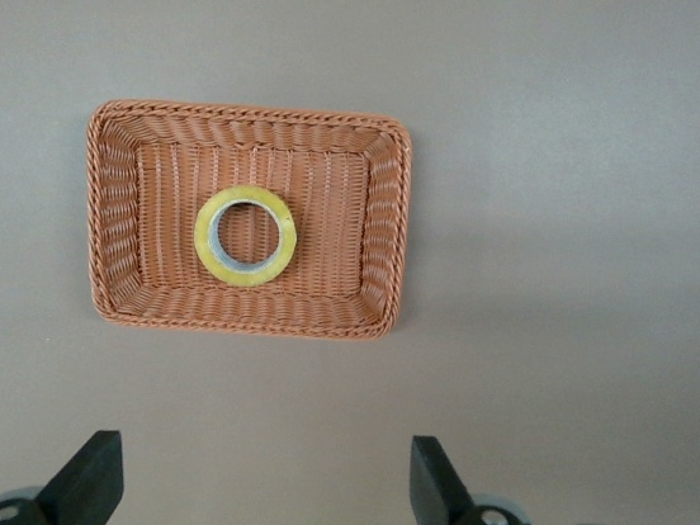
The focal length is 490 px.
Because of the tape, which side of the frame is the safe lane, right or left?
right

Someone mistakenly called the bigger of these two the smaller one. Which did they call smaller, the tape or the brown wicker basket at x=160, y=156?
the brown wicker basket

After spinning the image a full circle, would the tape lie right or left of centre?
left

Is it a mistake to try to cover the brown wicker basket at x=160, y=156 with a cloth cut exactly to the outline of the tape?
yes

Would a small pan to the right move the brown wicker basket at x=160, y=156 closer to the edge of the picture?
yes

